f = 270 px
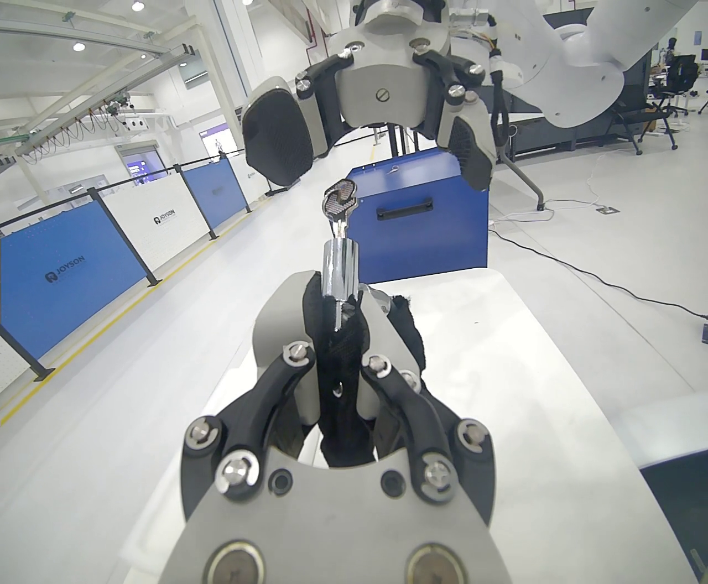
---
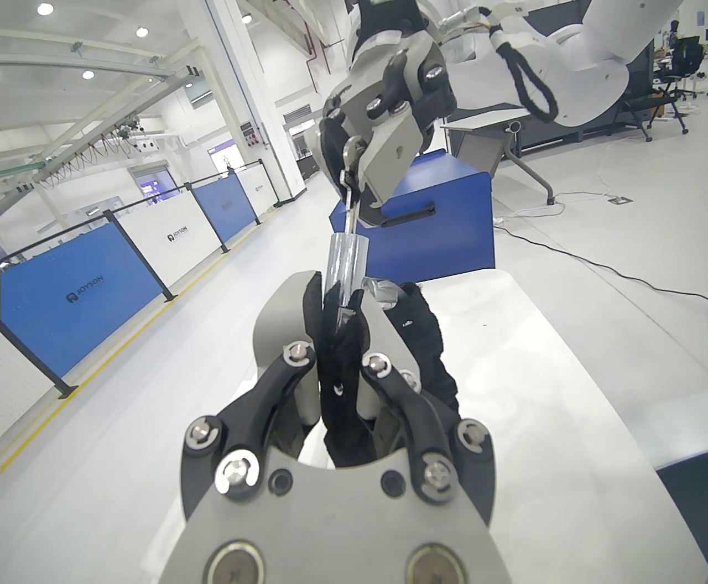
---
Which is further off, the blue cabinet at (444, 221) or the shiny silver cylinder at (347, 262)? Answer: The blue cabinet.
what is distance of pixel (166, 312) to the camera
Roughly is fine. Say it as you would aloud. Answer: Two hundred ninety-seven centimetres.
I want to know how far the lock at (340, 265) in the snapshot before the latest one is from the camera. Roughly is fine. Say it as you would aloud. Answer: Thirteen centimetres.
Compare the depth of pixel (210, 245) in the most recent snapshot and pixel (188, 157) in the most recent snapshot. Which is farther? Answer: Pixel (188, 157) in the most recent snapshot.
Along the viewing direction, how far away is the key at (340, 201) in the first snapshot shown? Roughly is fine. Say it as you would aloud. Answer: Fourteen centimetres.
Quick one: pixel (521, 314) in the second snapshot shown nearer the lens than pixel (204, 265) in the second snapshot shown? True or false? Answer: True.
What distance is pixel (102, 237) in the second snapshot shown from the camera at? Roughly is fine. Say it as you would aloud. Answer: Two hundred sixty-four centimetres.
